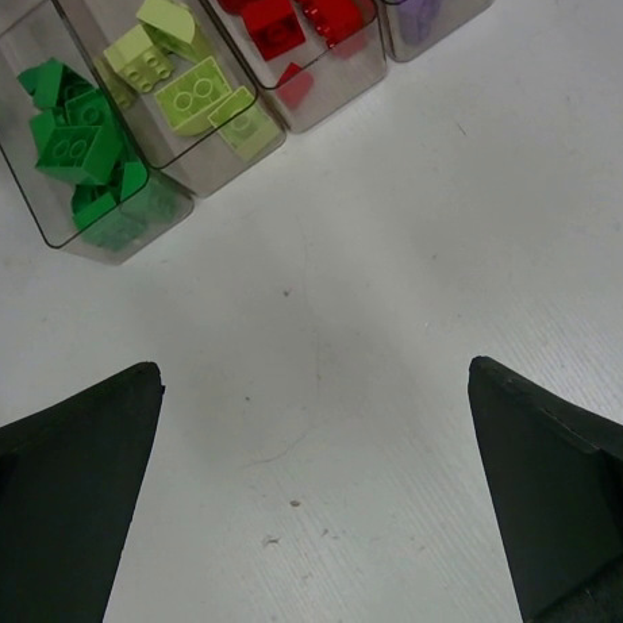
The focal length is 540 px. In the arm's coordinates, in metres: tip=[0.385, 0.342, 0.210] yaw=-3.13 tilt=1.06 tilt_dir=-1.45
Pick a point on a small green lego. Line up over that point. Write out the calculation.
Small green lego: pixel (187, 102)
Spot straight below the gripper: (380, 386)
Gap right in the picture ≈ -0.120 m
Gap up in the picture ≈ 0.187 m
Picture right, in the arm's axes = (cos(yaw), sin(yaw)) = (cos(-3.13), sin(-3.13)) = (-1.000, -0.012)
Picture up, in the arm's axes = (-sin(yaw), cos(yaw)) = (0.012, -1.000)
Move = gap right × picture right + gap up × picture up = -0.120 × (-1.000, -0.012) + 0.187 × (0.012, -1.000) = (0.122, -0.186) m
Target = tip + move = (0.385, 0.342) + (0.122, -0.186) = (0.507, 0.156) m
Length of the move = √(0.122² + (-0.186)²) = 0.222 m
Lined up before the move (within 0.02 m)? 0.222 ≥ 0.02, so no
